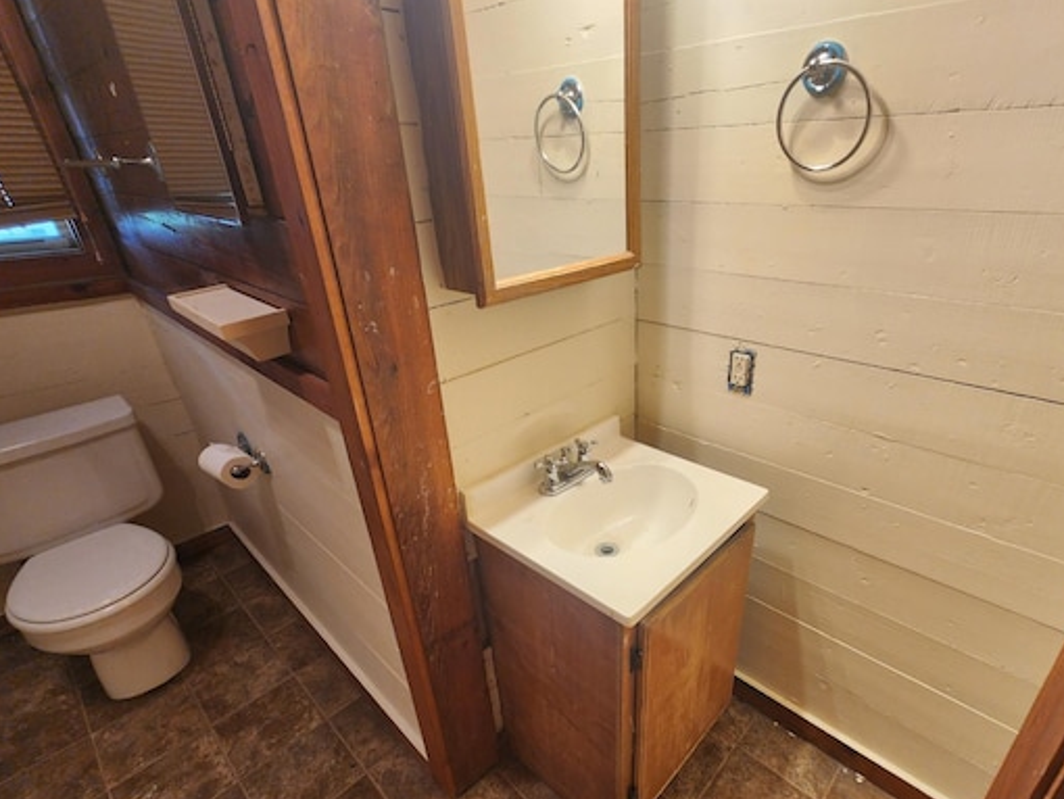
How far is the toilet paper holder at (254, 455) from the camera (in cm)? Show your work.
Endpoints: (236, 434), (271, 474)
Actual size ≈ 15.0 cm
Apparent size = √((271 - 236)² + (474 - 434)²) = 53 px
Focal length ≈ 560 px
Depth = focal length × actual size / apparent size = 560 × 15.0 / 53 = 158.5 cm
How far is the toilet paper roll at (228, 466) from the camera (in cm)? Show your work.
Endpoints: (201, 450), (254, 481)
Actual size ≈ 16.4 cm
Apparent size = √((254 - 201)² + (481 - 450)²) = 61 px
Depth = focal length × actual size / apparent size = 560 × 16.4 / 61 = 150.6 cm
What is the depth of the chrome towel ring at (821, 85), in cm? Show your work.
Endpoints: (826, 40), (825, 175)
Actual size ≈ 22.1 cm
Apparent size = √((826 - 825)² + (175 - 40)²) = 135 px
Depth = focal length × actual size / apparent size = 560 × 22.1 / 135 = 91.7 cm
